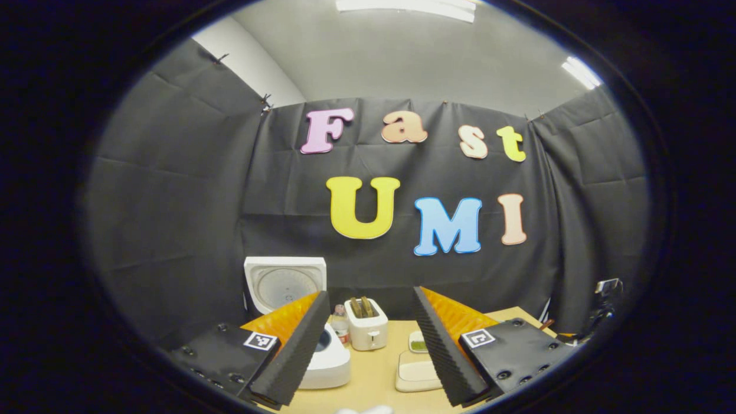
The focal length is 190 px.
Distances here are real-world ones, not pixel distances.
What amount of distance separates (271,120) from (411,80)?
2.07 meters

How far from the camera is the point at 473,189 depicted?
3.061 ft

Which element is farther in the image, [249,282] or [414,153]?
[414,153]

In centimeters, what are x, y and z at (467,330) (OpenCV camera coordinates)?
(5.7, 8.0, 7.5)

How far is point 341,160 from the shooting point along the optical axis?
1.04m

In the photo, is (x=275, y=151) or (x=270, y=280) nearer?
(x=270, y=280)

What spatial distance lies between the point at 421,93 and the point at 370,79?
786 millimetres

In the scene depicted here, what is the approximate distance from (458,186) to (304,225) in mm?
870

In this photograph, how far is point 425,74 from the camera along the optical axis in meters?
1.88

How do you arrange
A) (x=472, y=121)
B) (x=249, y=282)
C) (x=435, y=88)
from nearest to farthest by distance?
1. (x=249, y=282)
2. (x=472, y=121)
3. (x=435, y=88)

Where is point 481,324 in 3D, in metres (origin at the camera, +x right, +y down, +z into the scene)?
(0.068, 0.080, 0.077)

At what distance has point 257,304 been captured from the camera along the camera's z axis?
0.51m

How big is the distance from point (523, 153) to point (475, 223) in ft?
2.45

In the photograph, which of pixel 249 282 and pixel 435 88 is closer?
pixel 249 282

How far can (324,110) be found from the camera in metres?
1.14

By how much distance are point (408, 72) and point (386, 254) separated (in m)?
2.60

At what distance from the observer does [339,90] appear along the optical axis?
2.58 meters

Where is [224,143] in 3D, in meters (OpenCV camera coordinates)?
(-0.852, -0.434, 0.823)

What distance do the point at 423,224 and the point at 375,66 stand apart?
252.6 centimetres

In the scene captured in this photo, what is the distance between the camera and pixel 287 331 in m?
0.08

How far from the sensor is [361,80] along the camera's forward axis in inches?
88.65

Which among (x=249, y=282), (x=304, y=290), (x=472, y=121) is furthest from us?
(x=472, y=121)

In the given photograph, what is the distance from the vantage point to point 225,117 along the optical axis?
30.42 inches
